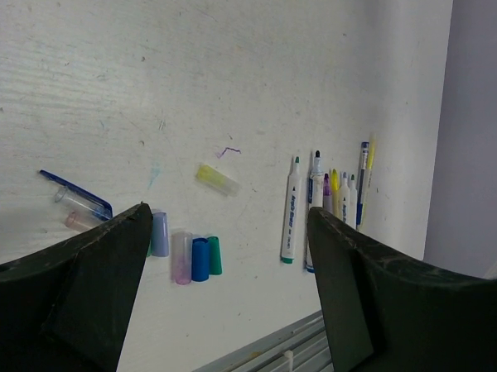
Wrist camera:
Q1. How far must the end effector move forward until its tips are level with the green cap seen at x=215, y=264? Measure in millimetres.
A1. 31 millimetres.

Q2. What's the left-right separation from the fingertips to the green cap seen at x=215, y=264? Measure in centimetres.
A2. Left by 1.5 centimetres.

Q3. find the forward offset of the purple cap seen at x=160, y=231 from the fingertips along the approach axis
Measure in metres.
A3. 0.032 metres.

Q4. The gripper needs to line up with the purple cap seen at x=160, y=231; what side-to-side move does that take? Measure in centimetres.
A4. Left by 5.1 centimetres.

